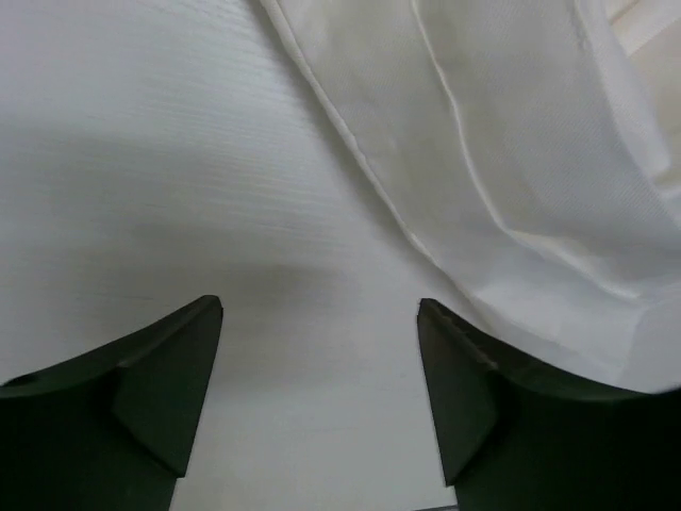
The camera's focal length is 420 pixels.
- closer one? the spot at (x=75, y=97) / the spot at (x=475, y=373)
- the spot at (x=475, y=373)
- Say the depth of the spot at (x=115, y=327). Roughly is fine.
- 8 inches
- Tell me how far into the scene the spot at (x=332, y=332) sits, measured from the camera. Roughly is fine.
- 9 inches
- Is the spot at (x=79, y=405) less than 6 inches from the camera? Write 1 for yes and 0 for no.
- 1
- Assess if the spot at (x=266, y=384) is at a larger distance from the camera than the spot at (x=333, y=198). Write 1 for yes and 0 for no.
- 1
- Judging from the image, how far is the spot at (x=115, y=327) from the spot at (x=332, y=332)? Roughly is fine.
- 4 inches
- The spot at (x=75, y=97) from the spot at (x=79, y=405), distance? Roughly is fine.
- 5 inches
